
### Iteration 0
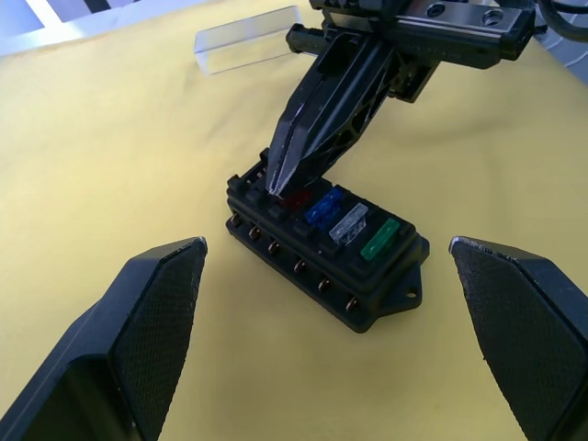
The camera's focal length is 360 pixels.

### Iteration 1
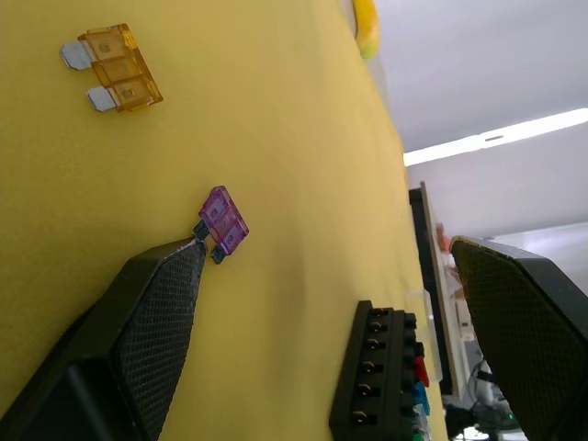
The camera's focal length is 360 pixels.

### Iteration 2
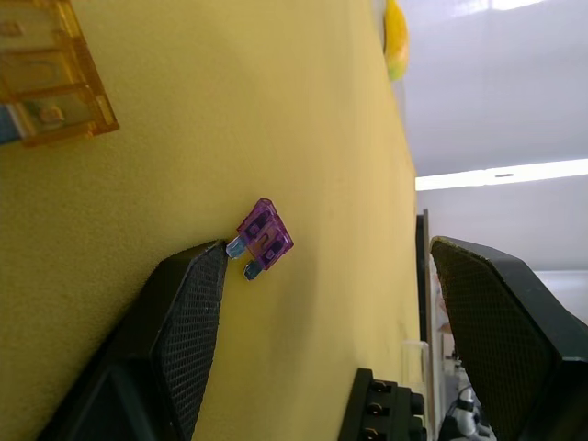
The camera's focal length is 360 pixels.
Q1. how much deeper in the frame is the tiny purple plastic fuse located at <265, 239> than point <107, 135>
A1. 0.04 metres

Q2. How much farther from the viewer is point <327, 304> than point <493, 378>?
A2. 0.09 metres

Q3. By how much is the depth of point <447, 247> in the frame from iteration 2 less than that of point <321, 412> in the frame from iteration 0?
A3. 0.04 metres

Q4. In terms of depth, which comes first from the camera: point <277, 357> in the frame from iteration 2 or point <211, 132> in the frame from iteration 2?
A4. Point <211, 132> in the frame from iteration 2

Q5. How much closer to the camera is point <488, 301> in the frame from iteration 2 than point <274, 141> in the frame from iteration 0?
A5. 0.08 metres

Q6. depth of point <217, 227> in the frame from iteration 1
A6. 0.11 metres

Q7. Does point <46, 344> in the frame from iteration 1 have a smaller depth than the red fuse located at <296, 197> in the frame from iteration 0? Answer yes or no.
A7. Yes

